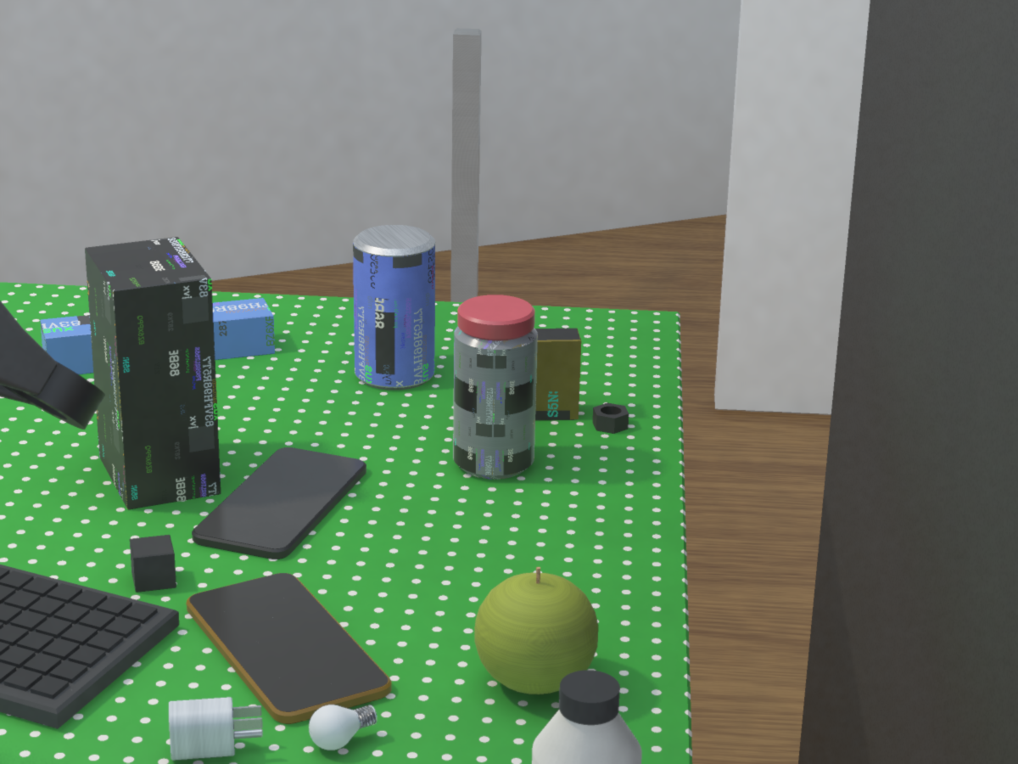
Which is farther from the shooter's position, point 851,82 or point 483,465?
point 851,82

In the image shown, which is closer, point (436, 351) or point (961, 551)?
point (961, 551)

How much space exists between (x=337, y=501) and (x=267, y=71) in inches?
111.91

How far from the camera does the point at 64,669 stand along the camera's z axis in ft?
3.896

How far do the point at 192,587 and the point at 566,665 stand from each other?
0.284m

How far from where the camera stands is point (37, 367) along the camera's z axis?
3.004ft

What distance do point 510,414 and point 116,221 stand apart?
9.305 ft

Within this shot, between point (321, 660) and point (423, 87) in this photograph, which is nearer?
point (321, 660)

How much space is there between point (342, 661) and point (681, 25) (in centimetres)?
345.9

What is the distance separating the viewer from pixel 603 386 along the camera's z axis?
1.627 meters

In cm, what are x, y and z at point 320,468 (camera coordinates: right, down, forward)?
(-13.9, 6.4, 146.1)

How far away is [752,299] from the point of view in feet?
11.849

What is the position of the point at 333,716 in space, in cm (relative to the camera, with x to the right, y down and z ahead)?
(-10.0, 19.1, 113.4)

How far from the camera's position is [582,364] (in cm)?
166.8

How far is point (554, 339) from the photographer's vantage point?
153.7 cm

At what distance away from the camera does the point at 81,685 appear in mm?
1177

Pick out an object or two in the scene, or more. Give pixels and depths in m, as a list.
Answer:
- bulb (338, 725): 1.133 m
- block (153, 563): 1.300 m

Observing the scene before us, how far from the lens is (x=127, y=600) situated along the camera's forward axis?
1.263 m
